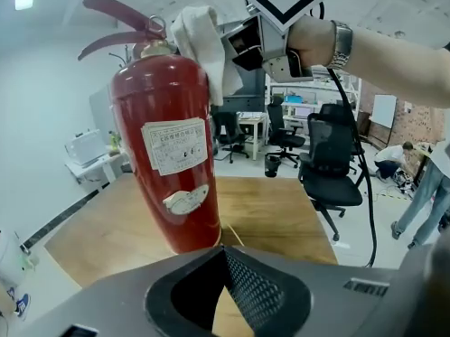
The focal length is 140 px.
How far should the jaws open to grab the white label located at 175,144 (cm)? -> 7 cm
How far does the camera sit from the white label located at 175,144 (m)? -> 0.14 m
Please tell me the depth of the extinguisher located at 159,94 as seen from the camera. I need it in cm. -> 12 cm
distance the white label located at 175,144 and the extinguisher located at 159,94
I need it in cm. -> 5 cm
